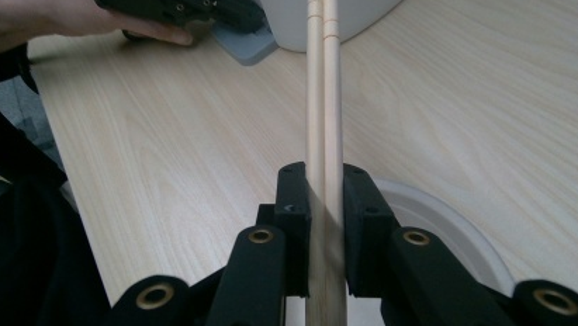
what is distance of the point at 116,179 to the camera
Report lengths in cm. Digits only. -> 25.1
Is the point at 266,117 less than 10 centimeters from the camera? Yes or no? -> no
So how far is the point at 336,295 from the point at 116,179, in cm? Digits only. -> 23.0
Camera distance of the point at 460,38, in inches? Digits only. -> 9.6
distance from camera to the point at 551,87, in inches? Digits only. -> 8.3
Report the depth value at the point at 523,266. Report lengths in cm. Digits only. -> 17.0
